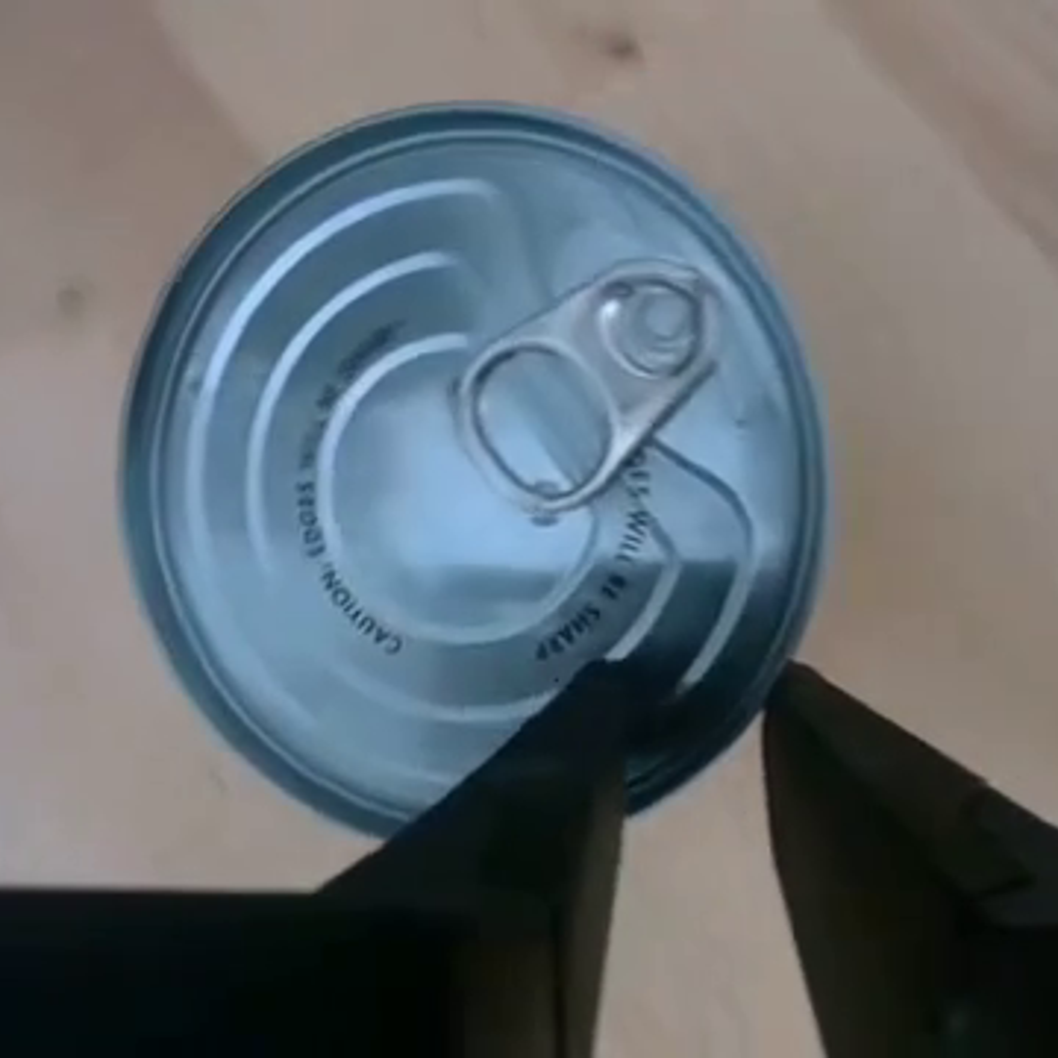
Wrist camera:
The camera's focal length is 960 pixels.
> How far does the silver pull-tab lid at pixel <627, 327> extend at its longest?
Roughly 33 millimetres.
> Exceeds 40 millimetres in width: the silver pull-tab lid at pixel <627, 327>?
No.
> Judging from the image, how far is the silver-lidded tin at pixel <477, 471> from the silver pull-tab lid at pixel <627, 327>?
Roughly 24 millimetres.
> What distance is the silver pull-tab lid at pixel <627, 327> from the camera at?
Roughly 105 millimetres.
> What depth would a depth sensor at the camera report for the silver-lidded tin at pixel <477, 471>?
Roughly 110 millimetres.
